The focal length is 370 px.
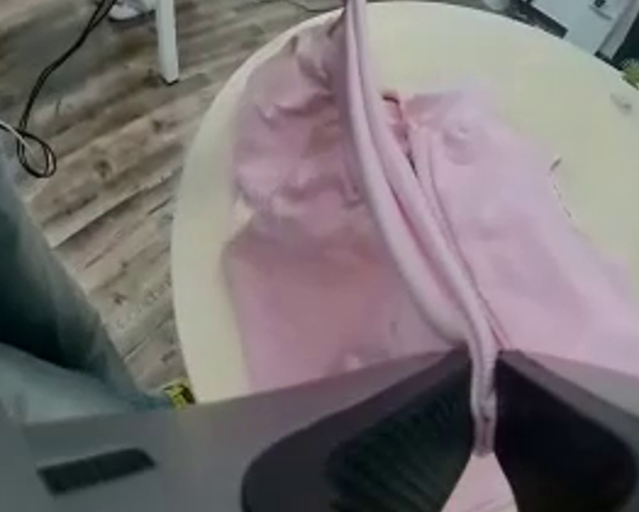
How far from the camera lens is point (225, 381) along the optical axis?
9.58 inches

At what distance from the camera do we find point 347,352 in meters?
0.258

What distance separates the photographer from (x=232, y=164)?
0.325 metres

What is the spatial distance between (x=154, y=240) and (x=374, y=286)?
1006 mm

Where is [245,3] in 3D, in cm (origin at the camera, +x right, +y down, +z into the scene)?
(-49.9, -129.0, 180.6)

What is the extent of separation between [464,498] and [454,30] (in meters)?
0.629

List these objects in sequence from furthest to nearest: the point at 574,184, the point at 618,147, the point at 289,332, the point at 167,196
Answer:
1. the point at 167,196
2. the point at 618,147
3. the point at 574,184
4. the point at 289,332

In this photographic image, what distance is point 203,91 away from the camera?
1.445m

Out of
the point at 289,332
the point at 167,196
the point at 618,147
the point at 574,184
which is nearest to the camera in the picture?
the point at 289,332

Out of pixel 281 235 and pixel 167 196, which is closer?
pixel 281 235

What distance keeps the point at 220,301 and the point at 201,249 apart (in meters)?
0.042

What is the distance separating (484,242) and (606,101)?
1.579ft

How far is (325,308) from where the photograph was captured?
0.271 meters

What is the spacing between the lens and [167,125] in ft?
4.407

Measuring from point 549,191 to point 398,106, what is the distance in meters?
0.191

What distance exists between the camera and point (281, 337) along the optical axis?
0.862 feet

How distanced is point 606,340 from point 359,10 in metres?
0.330

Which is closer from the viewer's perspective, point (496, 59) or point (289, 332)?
point (289, 332)

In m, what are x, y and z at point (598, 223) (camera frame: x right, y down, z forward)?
(0.301, -0.025, 0.327)

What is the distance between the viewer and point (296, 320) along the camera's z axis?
0.268 meters

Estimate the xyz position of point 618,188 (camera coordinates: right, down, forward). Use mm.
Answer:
(377, -75, 362)

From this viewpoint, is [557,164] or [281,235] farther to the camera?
[557,164]

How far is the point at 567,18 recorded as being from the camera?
2.059 m
